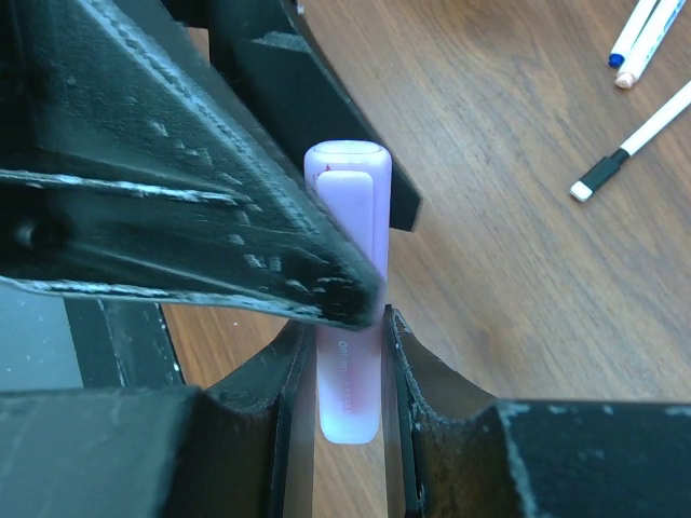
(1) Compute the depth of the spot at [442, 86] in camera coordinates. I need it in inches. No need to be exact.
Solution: 13 in
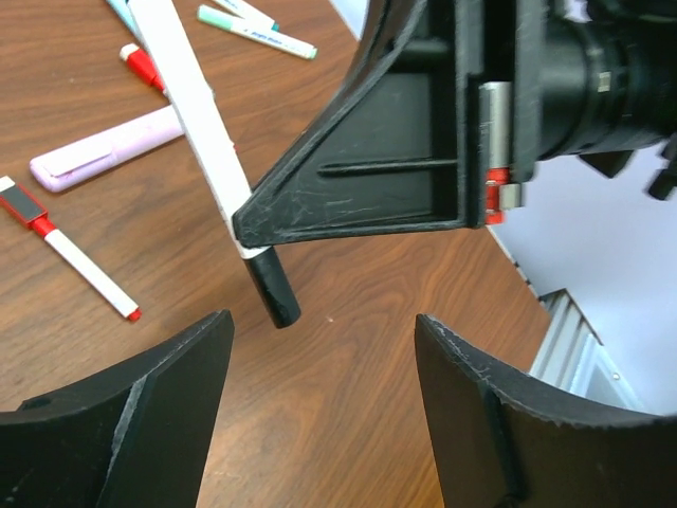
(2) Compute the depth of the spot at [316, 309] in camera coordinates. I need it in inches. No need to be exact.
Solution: 13 in
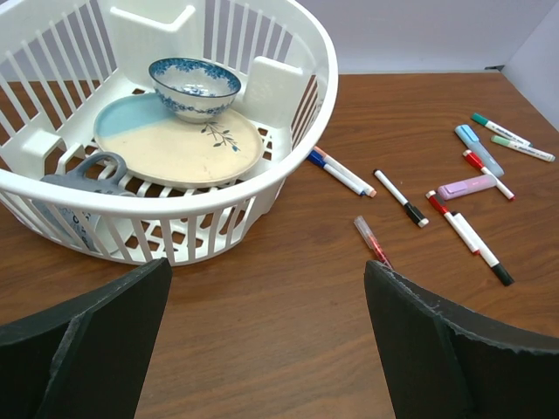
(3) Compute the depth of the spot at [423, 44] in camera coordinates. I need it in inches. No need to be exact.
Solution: 28 in
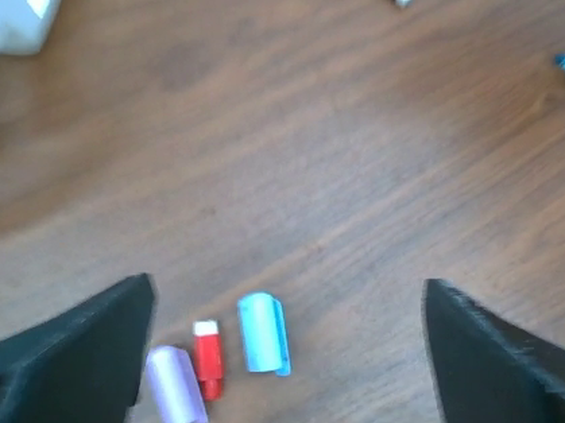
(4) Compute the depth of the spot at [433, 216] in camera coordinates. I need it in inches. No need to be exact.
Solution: 12 in
